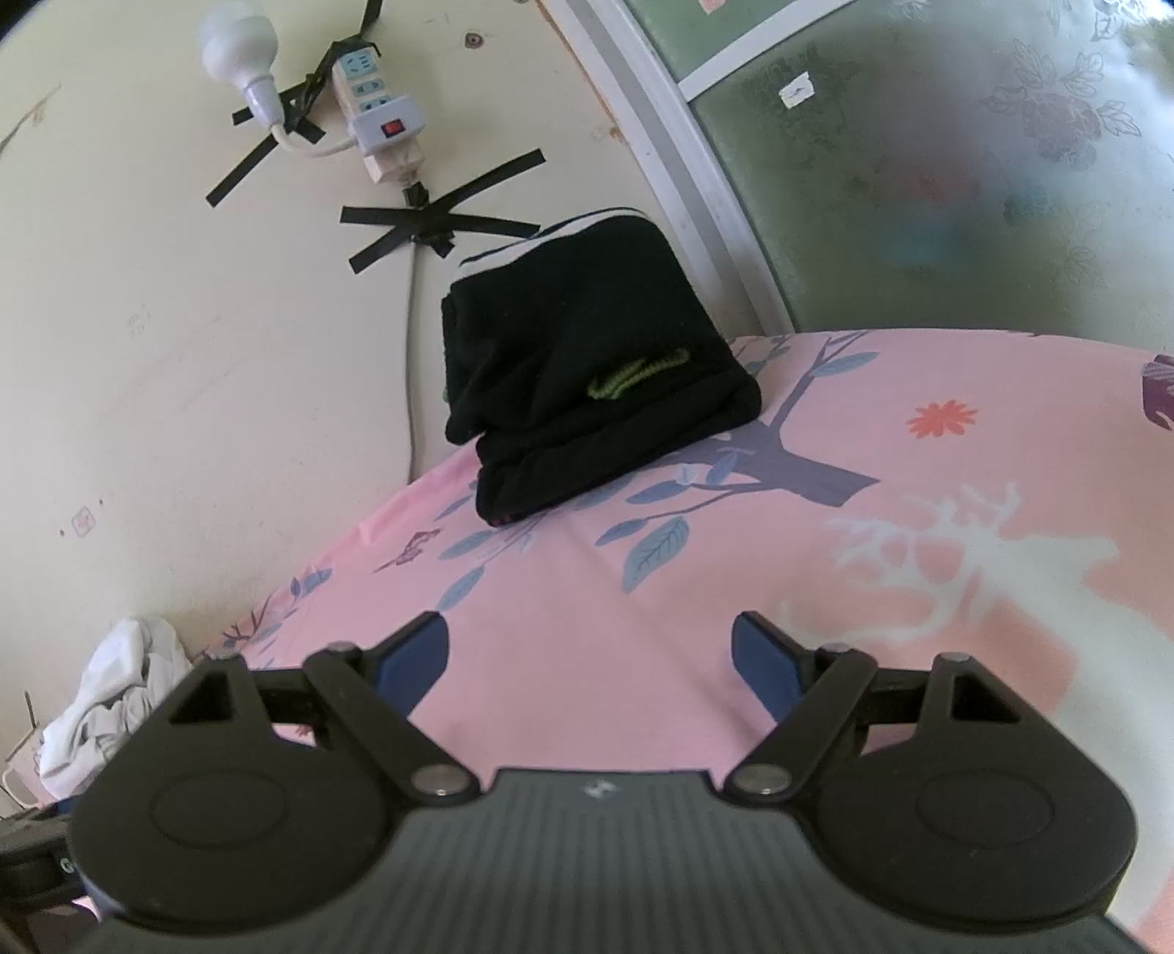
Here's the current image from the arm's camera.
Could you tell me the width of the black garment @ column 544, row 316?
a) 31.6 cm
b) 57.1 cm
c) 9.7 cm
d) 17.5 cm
d
